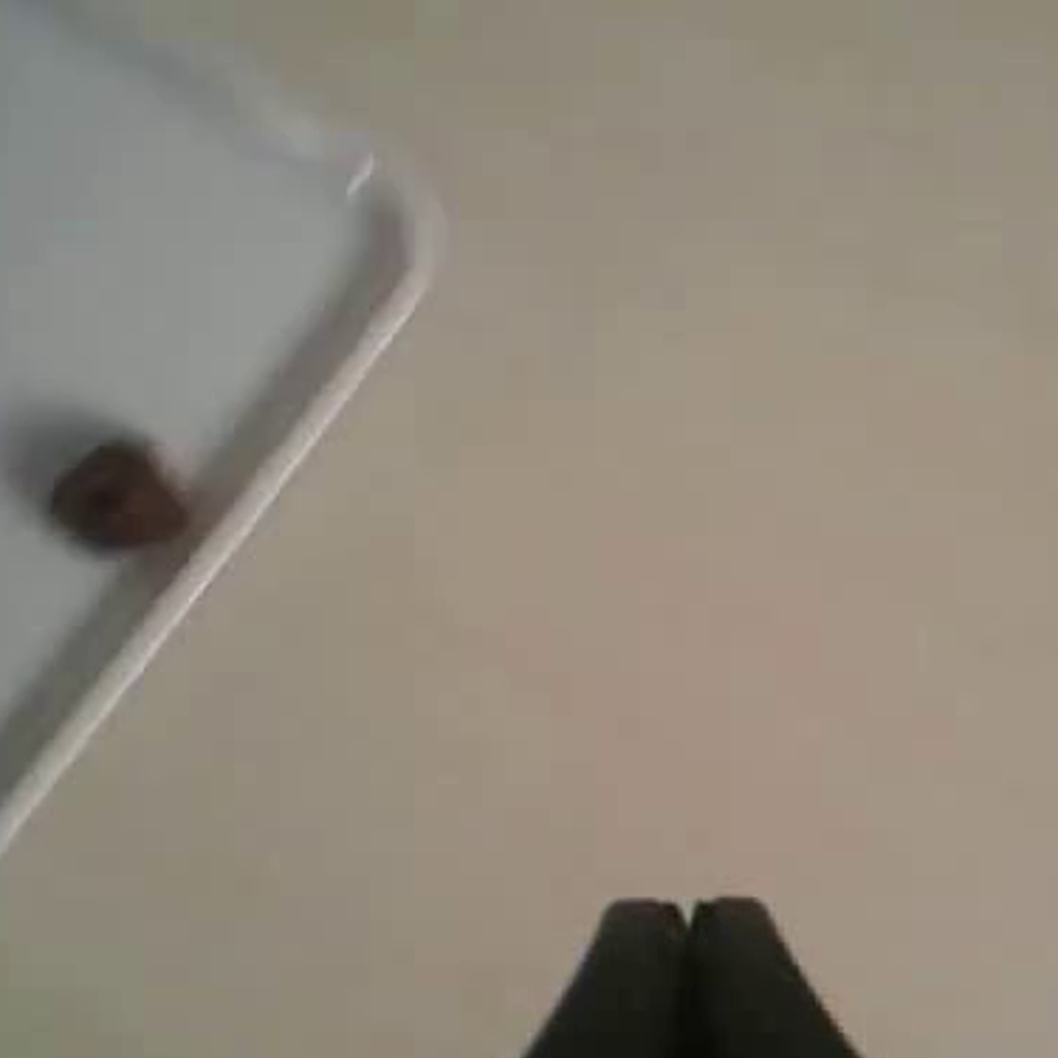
1. How wide is the dates where the fingers would close on it? Round it.
3 centimetres
2. how far apart the tray located at (334, 345) and the dates located at (117, 495)
Round it.
7 centimetres
